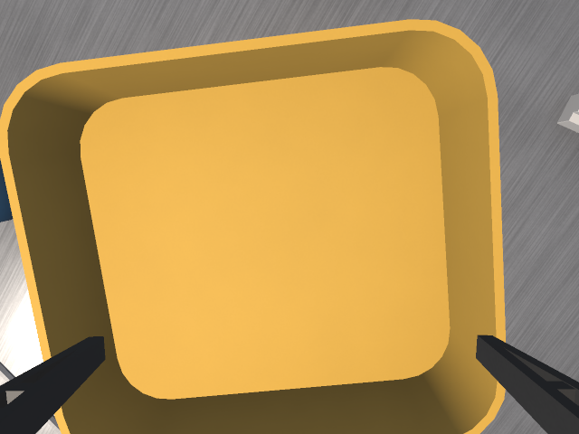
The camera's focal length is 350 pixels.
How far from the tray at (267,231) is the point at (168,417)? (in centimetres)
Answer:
8.8
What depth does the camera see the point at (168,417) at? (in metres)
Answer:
0.148
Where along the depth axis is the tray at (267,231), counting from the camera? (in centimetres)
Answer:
14.9
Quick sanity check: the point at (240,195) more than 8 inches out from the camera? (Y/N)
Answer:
N
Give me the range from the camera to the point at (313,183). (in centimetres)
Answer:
14.6
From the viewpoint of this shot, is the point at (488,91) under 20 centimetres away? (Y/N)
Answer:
Y
